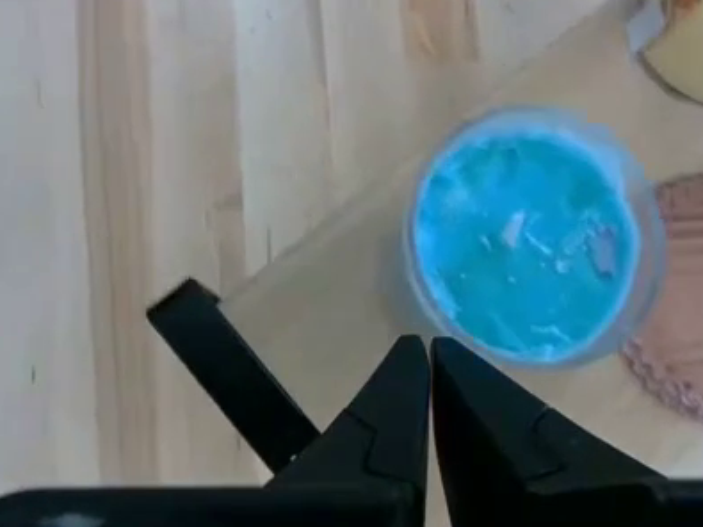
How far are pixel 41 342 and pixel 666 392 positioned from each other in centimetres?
26.1

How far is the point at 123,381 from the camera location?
0.912ft

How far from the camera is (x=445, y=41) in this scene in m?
0.33

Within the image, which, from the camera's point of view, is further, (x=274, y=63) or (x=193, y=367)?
(x=274, y=63)

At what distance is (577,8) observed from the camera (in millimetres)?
342

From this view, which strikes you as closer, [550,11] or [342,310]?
[342,310]

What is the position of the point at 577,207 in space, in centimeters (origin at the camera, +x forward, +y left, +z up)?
(12.3, -4.9, 1.2)

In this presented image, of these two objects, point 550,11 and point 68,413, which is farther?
point 550,11

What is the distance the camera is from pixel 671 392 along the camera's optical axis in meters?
0.15

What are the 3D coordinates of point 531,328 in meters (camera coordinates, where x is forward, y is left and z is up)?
(0.124, -0.039, -0.014)

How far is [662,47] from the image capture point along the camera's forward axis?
15.6 cm

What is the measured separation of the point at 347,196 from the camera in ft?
1.00

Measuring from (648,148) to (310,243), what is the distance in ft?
0.34

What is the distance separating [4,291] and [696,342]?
285 millimetres

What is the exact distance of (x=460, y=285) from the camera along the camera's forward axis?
125 millimetres

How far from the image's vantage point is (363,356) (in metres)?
0.15

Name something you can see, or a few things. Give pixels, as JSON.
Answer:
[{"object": "blue candle", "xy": [525, 235]}]

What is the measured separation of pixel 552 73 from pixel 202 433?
0.22 meters
